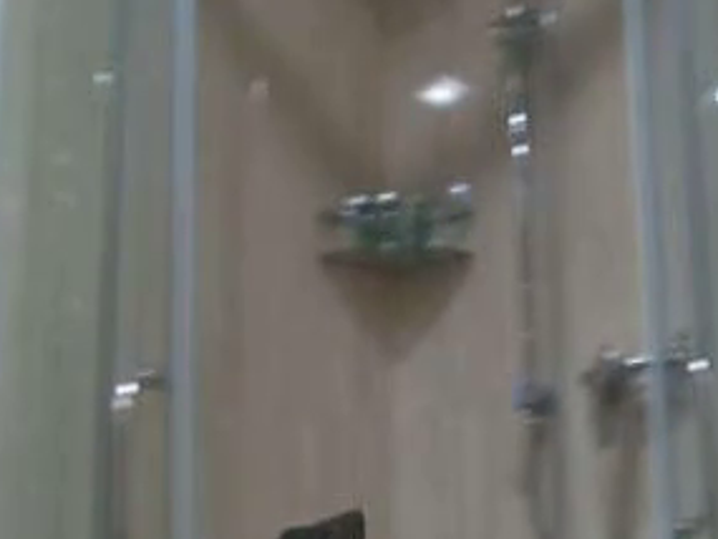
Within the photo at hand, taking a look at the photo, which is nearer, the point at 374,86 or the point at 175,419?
the point at 175,419

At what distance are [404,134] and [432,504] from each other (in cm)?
60.3

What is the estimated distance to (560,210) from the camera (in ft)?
5.078

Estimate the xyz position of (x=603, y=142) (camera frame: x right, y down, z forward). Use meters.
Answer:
(0.461, -0.182, 1.496)

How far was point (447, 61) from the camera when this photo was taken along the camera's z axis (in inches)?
69.27

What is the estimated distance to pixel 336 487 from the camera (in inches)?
64.73

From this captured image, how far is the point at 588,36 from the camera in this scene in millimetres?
1526

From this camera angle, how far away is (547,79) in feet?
5.183

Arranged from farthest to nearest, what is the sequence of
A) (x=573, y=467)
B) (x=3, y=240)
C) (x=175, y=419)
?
1. (x=573, y=467)
2. (x=3, y=240)
3. (x=175, y=419)

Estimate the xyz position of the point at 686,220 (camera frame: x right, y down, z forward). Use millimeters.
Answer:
(392, -45, 934)

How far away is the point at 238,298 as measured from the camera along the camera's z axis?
1542 mm

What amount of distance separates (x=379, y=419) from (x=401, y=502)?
13.8 cm

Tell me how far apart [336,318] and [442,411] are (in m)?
0.257

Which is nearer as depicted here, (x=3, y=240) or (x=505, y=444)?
(x=3, y=240)

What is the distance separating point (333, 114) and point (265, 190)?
22.8 centimetres

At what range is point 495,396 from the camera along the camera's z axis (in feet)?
5.257

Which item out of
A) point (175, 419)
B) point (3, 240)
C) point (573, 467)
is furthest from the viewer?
point (573, 467)

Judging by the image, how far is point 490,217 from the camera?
165.7 cm

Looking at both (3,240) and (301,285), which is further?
(301,285)

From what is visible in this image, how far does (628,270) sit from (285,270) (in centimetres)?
64.5

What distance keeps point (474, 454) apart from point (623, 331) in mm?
365

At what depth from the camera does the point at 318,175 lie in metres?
1.701

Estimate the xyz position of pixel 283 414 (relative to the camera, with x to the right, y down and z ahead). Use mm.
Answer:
(-130, 199, 1580)
